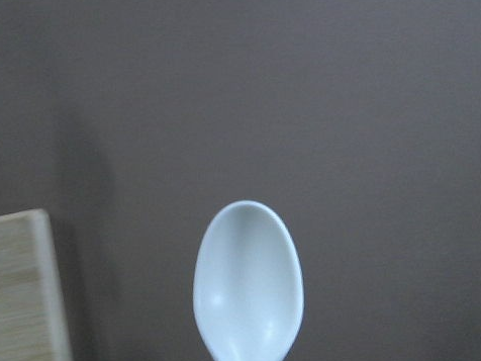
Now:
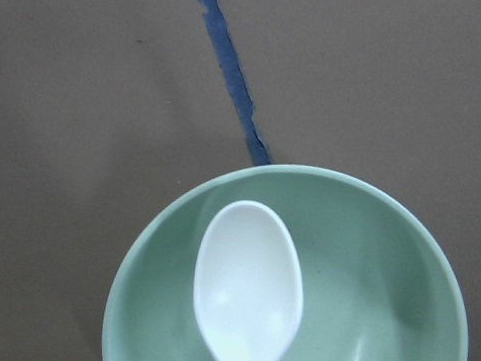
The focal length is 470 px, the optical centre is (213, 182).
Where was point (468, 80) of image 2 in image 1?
out of view
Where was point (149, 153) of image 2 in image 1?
out of view
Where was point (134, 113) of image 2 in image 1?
out of view
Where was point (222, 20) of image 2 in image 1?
out of view
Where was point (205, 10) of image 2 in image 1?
out of view
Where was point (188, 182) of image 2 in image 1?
out of view
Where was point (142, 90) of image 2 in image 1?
out of view
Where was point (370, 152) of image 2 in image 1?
out of view
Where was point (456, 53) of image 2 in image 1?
out of view
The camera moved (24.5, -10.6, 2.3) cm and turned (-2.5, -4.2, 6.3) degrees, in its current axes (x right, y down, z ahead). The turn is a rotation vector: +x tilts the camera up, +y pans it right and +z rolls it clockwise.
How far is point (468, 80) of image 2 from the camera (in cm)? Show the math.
In image 1: out of view, so can't triangulate
Estimated depth ≈ 22.3 cm
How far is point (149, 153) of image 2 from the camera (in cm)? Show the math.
In image 1: out of view, so can't triangulate
Estimated depth ≈ 22.7 cm
